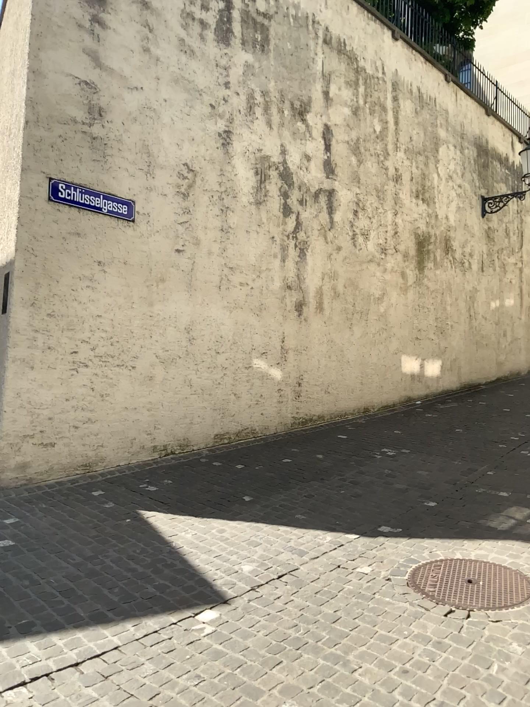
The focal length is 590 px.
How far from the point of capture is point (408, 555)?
397cm

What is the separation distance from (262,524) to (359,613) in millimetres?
1511

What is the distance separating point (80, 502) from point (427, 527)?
274 cm

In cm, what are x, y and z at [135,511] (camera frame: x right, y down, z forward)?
(-102, 124, 458)

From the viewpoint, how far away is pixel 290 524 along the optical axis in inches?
180

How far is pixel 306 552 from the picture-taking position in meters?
4.02

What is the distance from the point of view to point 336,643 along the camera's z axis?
2832 millimetres

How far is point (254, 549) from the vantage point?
13.3 feet

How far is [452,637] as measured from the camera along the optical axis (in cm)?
291

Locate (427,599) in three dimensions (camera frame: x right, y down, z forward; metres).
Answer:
(0.91, 1.39, 3.30)

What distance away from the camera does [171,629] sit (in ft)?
9.71

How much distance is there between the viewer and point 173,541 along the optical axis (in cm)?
408

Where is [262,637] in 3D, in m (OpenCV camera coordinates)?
(-0.02, 1.40, 2.88)

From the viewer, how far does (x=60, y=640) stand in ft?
9.30
